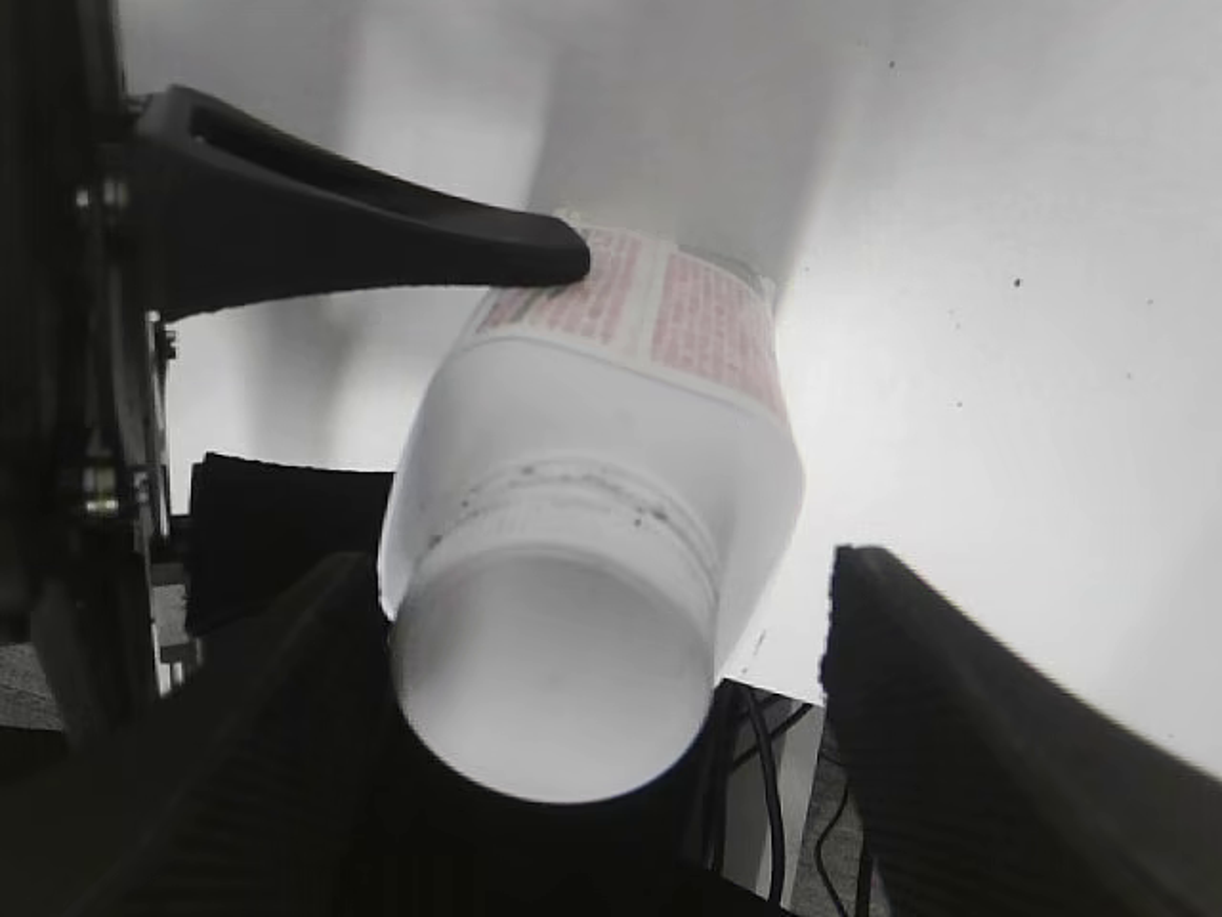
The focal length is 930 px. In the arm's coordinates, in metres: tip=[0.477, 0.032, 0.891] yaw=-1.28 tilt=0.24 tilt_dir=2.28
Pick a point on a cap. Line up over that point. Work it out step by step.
Cap: pixel (556, 690)
Going straight down, the gripper lands at: (606, 619)
Offset right in the image ≈ -0.004 m
Offset up in the image ≈ -0.001 m
Image right, in the arm's axes = (cos(yaw), sin(yaw)) = (cos(-1.28), sin(-1.28)) = (0.287, -0.958)
Image up, in the arm's axes = (-sin(yaw), cos(yaw)) = (0.958, 0.287)
Move = offset right × image right + offset up × image up = -0.004 × (0.287, -0.958) + (-0.001) × (0.958, 0.287) = (-0.002, 0.004) m
New position = tip + move = (0.477, 0.032) + (-0.002, 0.004) = (0.475, 0.036) m
Length of the move = √((-0.002)² + 0.004²) = 0.004 m
Lined up before moving (within 0.02 m)? 0.004 < 0.02, so yes
